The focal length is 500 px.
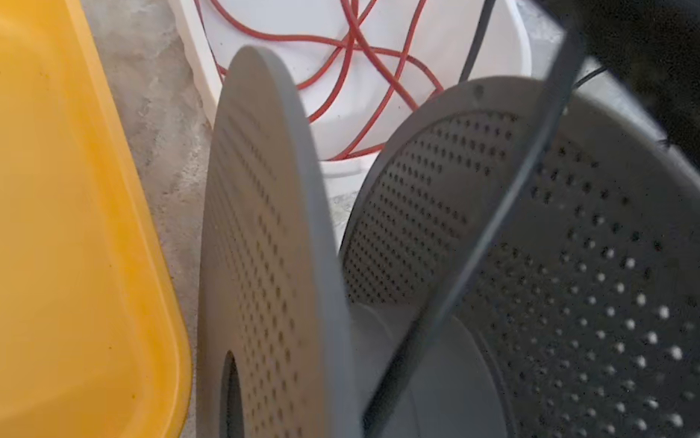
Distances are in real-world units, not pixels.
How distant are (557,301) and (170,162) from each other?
0.667 feet

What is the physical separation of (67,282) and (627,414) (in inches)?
8.55

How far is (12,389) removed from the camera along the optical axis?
19.3cm

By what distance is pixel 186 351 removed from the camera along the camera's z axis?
0.17m

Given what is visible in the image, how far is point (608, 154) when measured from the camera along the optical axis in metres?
0.11

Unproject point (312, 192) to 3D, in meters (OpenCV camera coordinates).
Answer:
(-0.006, -0.003, 0.068)

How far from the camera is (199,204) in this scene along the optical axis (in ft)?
0.83

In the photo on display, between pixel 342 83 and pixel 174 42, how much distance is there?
0.10 m

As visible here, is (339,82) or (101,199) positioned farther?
(339,82)

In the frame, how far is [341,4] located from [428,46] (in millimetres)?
58

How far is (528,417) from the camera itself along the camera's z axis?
11.6 cm

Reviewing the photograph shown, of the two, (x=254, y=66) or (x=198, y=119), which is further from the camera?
(x=198, y=119)

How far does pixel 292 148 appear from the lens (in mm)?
73

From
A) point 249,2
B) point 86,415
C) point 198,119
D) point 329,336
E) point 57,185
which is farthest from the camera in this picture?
point 249,2

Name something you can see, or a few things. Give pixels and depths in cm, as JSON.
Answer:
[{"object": "grey spool", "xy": [627, 396], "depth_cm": 10.0}]

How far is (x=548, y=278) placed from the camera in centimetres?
11.9

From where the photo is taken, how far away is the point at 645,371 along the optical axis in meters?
0.10

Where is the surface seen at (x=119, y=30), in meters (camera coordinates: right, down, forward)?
(-0.127, -0.094, 0.271)
